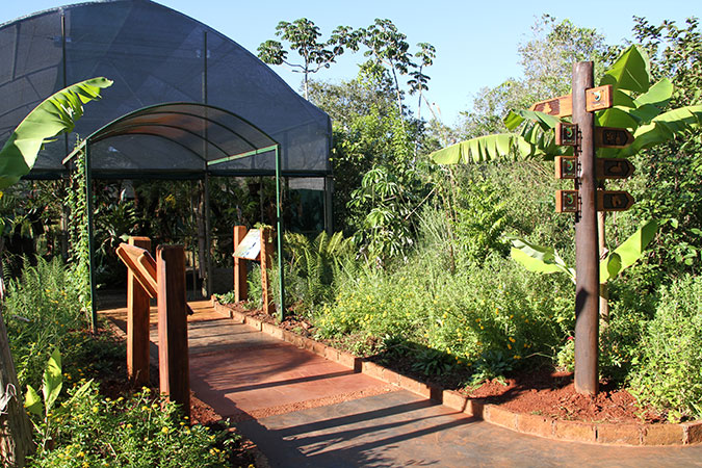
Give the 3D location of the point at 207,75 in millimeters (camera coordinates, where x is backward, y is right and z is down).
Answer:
(-11922, -2914, -3220)

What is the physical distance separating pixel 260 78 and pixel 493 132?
22.5 ft

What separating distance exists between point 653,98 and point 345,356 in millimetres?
4274

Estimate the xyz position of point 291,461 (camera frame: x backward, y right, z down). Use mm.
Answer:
(-4320, -436, 1672)

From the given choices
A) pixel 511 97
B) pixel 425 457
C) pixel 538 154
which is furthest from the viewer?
pixel 511 97

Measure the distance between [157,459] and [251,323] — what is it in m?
5.87

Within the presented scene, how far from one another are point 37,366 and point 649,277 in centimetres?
675

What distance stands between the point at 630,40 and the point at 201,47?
7.97 m

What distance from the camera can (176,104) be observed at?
7711 mm

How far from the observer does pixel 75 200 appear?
29.0 ft

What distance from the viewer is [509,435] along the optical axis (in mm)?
4816

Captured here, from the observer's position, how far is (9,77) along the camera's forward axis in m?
10.3

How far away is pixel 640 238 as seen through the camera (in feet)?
17.6

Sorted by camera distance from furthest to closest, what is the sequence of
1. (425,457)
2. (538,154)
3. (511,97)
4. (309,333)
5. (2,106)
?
(511,97) → (2,106) → (309,333) → (538,154) → (425,457)

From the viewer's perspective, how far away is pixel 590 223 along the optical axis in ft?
17.1

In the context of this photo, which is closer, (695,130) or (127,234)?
(695,130)

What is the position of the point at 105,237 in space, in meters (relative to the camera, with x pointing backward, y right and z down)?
(-11.81, -4.94, 0.07)

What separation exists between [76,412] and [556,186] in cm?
769

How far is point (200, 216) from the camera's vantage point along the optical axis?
40.2 feet

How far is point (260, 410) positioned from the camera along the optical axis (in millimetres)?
5449

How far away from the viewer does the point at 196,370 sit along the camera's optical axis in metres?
6.86

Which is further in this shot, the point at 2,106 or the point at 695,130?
the point at 2,106
